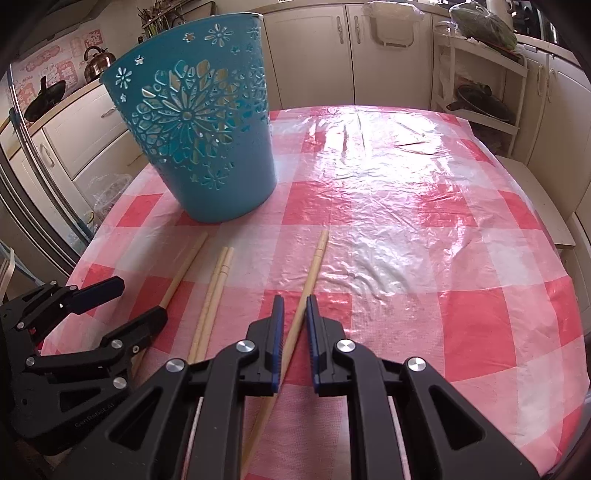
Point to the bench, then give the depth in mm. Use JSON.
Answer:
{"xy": [369, 236], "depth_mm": 157}

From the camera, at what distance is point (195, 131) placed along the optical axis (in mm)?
121

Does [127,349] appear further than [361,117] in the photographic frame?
No

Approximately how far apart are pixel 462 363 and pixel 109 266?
30.4cm

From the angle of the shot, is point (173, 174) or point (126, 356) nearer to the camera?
point (126, 356)

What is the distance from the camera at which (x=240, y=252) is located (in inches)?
6.55

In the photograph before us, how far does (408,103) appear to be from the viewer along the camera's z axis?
31.44 inches

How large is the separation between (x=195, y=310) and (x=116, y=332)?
0.058m

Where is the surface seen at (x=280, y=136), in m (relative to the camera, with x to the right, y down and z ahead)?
(-0.020, -0.149, 0.280)

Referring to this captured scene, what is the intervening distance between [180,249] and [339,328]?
0.150 metres

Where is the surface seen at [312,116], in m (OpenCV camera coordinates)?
(0.026, -0.203, 0.310)

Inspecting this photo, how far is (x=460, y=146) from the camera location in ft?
0.710

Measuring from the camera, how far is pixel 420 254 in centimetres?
13.9

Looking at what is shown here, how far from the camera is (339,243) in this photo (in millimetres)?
157

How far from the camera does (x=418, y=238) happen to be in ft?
0.485

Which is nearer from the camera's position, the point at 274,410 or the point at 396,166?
the point at 274,410

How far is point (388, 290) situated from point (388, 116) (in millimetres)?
283

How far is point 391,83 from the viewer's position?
2.453 ft
